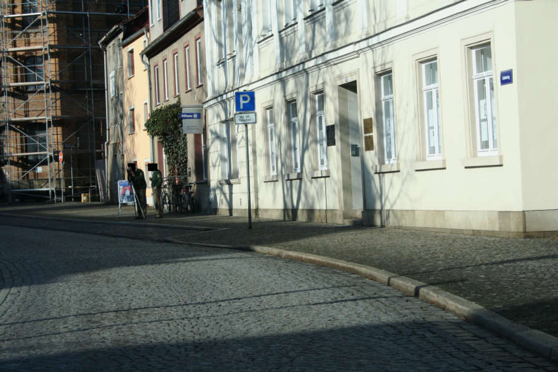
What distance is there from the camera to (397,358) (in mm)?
5785

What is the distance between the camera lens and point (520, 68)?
12742mm

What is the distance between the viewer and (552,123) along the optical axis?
12773 millimetres

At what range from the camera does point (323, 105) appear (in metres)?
20.0

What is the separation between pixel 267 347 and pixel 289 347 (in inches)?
6.9

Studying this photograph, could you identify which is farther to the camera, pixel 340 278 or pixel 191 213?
pixel 191 213

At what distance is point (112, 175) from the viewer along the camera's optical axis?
47.0 metres

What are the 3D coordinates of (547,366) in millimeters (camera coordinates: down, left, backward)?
(1218, -1807, -5352)

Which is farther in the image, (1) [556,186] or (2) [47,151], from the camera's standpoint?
(2) [47,151]

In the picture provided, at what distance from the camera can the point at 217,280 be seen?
10297 mm

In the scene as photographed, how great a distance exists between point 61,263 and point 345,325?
697 cm

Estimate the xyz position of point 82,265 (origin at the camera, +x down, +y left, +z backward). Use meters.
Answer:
(1.24, 3.09, -12.49)

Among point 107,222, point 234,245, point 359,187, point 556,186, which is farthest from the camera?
point 107,222

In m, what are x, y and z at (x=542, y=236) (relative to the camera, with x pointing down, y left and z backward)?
(0.80, -4.17, -12.59)

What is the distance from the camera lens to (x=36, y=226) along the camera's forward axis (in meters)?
24.8

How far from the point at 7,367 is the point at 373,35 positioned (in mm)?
12789

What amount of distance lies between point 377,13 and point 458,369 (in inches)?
498

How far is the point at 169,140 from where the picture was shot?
3334 centimetres

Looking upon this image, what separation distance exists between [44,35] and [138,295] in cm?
4710

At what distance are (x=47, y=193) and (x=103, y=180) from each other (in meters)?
7.09

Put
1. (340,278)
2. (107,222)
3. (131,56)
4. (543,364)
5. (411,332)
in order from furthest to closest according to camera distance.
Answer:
1. (131,56)
2. (107,222)
3. (340,278)
4. (411,332)
5. (543,364)

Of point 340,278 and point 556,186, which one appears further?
point 556,186

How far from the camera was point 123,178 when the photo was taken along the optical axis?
45719 mm
